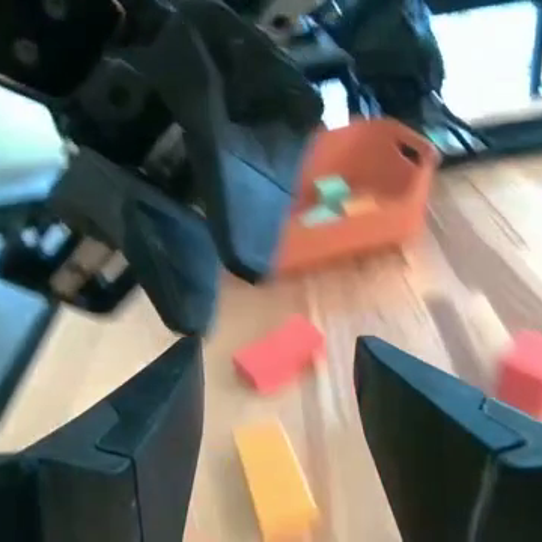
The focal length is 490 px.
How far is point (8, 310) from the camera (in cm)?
213.0
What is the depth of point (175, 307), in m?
0.122
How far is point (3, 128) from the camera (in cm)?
283.8
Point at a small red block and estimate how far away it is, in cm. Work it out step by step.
Pixel: (279, 354)
Edges: (244, 380), (320, 331)
Size in pixels = sqrt((320 - 244)^2 + (380 - 331)^2) = 90 px
Actual size ≈ 6.4 cm
Distance from the camera = focal length * actual size / size in pixels = 490 * 6.4 / 90 = 34.8 cm
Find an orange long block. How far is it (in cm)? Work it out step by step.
Pixel: (274, 475)
Edges: (248, 491), (305, 474)
Size in pixels = sqrt((305 - 248)^2 + (491 - 474)^2) = 59 px
Actual size ≈ 3.1 cm
Distance from the camera = focal length * actual size / size in pixels = 490 * 3.1 / 59 = 25.7 cm
